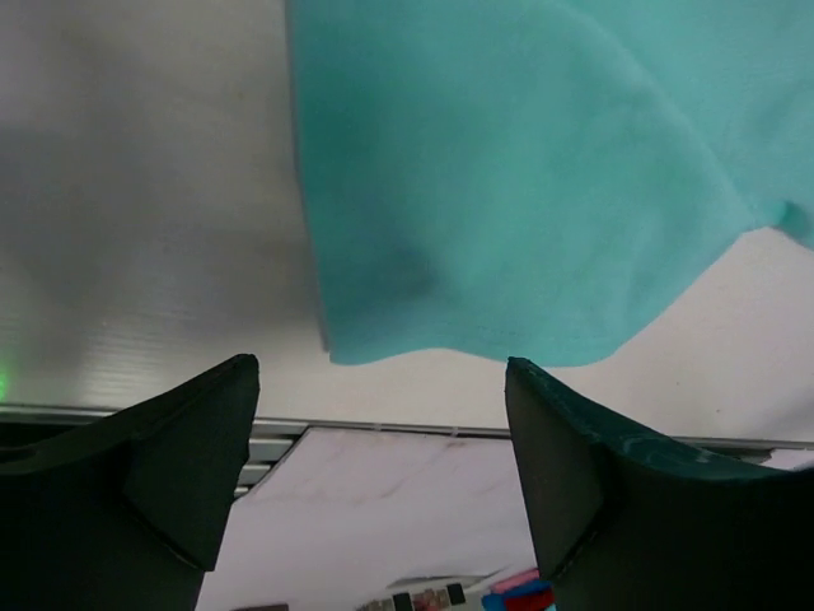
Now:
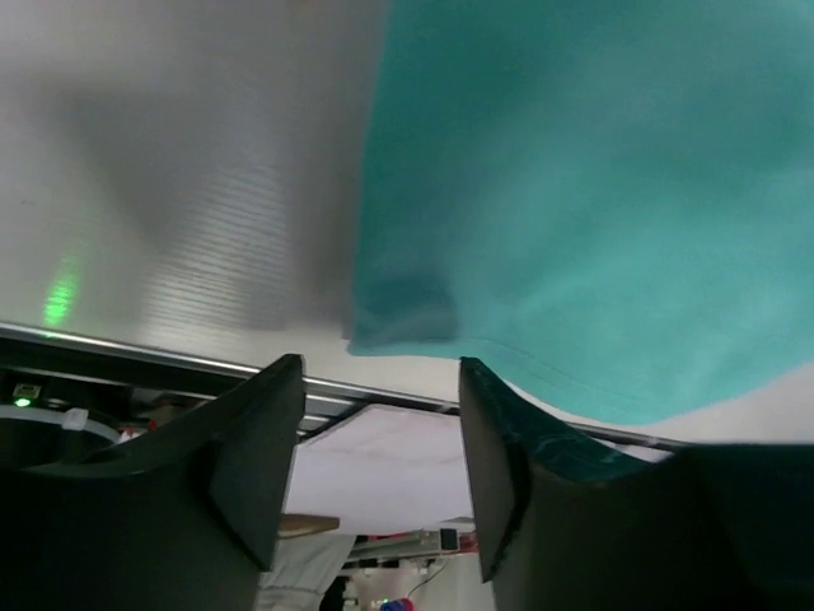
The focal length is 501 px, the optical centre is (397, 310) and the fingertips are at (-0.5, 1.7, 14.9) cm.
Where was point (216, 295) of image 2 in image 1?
[167, 340]
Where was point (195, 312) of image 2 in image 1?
[144, 361]
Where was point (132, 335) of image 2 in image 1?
[77, 397]
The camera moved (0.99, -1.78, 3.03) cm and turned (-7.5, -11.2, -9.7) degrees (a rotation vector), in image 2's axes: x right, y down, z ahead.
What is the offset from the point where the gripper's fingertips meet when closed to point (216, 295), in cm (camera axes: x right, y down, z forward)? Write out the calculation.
Same point in image 1: (167, 340)
Lens distortion: small
With the camera's turn undone = (167, 340) rotated by (7.5, 11.2, 9.7) degrees = (280, 246)
Shift in x = 280 - 216 = 64 px
Pixels from centre = 280 - 397 = -117 px
Depth = (focal length * move right - pixels from centre * move ahead) / shift = (501 * 0.99 - (-117) * 3.03) / 64 = (495.99 - (-354.51)) / 64 = 850.5 / 64 = 13.3 cm
Right of the camera = (x - centre x) * depth / focal length = (216 - 397) * 13.3 / 501 = -4.8 cm
Down from the camera = (y - centre y) * depth / focal length = (295 - 310) * 13.3 / 501 = -0.4 cm
From the fingertips = (right, down, depth) - fingertips = (-4.8, -0.4, 13.3) - (-0.5, 1.7, 14.9) = (-4.3, -2.1, -1.6) cm
Would the fingertips close on that exact spot? no
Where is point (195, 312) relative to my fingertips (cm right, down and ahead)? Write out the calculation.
Same point in image 1: (144, 361)
Lens distortion: small
With the camera's turn undone = (144, 361) rotated by (7.5, 11.2, 9.7) degrees = (258, 262)
Shift in x = 258 - 195 = 63 px
Pixels from centre = 258 - 397 = -139 px
Depth = (focal length * move right - pixels from centre * move ahead) / shift = (501 * 0.99 - (-139) * 3.03) / 63 = (495.99 - (-421.17)) / 63 = 917.16 / 63 = 14.6 cm
Right of the camera = (x - centre x) * depth / focal length = (195 - 397) * 14.6 / 501 = -5.9 cm
Down from the camera = (y - centre y) * depth / focal length = (312 - 310) * 14.6 / 501 = 0.1 cm
From the fingertips = (right, down, depth) - fingertips = (-5.9, 0.1, 14.6) - (-0.5, 1.7, 14.9) = (-5.4, -1.6, -0.3) cm
Would the fingertips close on that exact spot? no
